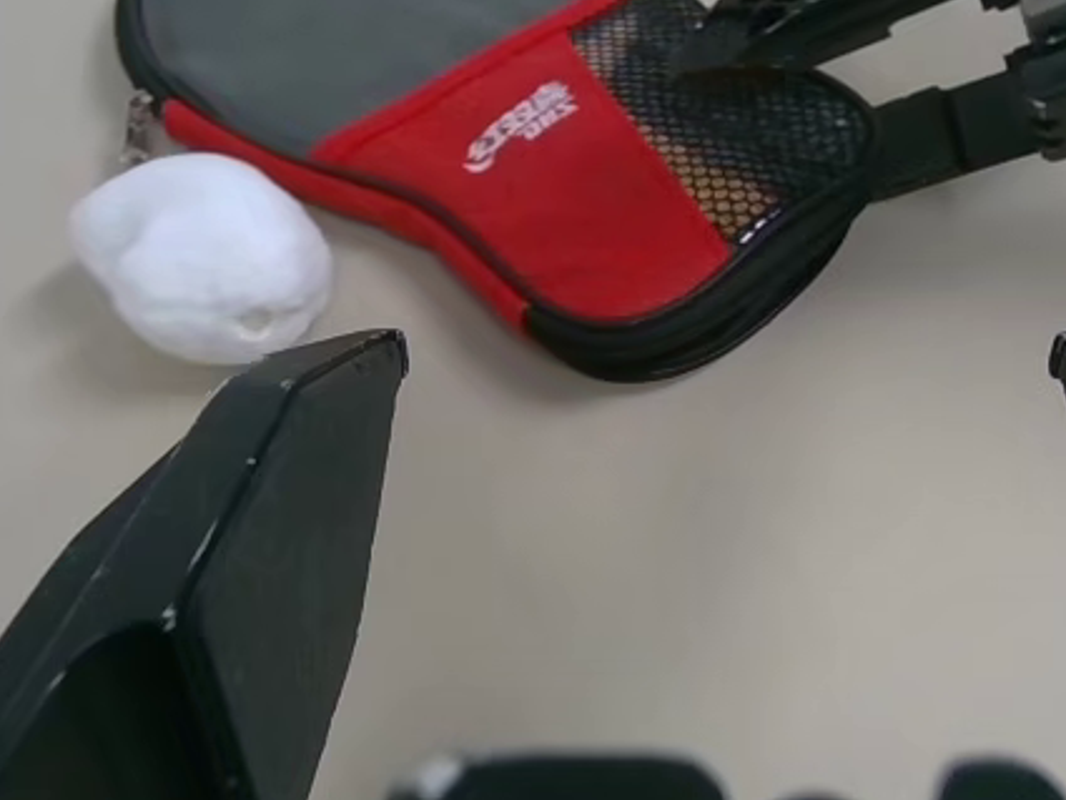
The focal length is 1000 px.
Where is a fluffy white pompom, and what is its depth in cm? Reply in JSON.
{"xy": [199, 259], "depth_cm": 24.1}
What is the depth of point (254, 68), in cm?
31.6
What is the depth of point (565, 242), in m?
0.261
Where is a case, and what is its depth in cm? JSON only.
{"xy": [487, 136], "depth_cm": 28.4}
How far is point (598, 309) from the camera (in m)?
0.247
